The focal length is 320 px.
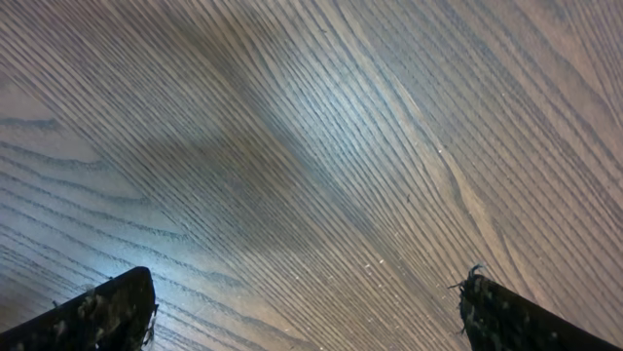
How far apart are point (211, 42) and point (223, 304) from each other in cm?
16.6

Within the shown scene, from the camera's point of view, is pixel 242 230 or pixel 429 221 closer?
pixel 242 230

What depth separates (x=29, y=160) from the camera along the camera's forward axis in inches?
6.82

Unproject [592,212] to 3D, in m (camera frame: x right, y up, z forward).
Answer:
(0.228, -0.029, 0.255)

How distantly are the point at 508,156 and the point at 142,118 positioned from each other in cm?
24.6

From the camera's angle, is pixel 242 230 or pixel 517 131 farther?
pixel 517 131

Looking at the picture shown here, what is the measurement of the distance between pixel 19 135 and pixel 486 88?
0.283 m

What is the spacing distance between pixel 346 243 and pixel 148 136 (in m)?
0.142

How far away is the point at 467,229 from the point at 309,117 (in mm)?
147

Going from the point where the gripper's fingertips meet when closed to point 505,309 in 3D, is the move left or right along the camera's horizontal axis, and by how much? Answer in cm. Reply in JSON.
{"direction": "right", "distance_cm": 4.8}

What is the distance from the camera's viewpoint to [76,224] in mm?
185

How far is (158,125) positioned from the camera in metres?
0.181

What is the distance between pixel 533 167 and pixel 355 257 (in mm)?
150

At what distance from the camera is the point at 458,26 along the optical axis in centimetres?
20.1

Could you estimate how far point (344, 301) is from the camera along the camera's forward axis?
0.230m

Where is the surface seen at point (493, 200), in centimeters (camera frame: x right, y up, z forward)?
(13.5, -1.8, 23.5)

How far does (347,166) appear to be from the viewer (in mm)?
208

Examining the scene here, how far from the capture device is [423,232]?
0.230 meters

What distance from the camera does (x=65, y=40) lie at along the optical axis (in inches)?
6.47

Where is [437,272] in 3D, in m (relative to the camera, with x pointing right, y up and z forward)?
(0.095, -0.073, 0.240)

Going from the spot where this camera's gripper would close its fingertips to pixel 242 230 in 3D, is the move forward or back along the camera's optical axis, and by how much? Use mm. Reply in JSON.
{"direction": "forward", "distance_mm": 109}

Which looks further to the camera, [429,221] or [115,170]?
[429,221]

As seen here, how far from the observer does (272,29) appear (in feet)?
0.595

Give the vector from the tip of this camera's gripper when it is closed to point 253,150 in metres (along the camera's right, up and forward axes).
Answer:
(-0.035, 0.049, 0.099)

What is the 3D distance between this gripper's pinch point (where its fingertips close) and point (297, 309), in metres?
0.143
